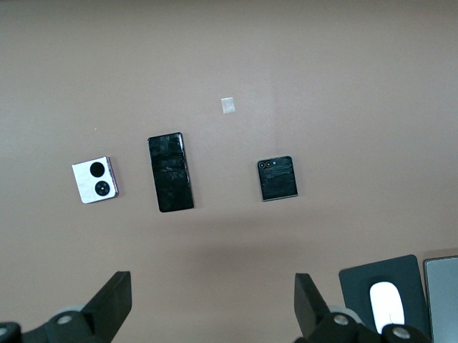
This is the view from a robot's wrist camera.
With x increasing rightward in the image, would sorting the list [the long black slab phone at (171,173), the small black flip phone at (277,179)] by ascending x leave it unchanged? yes
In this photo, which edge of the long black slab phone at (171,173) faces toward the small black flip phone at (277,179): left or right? right
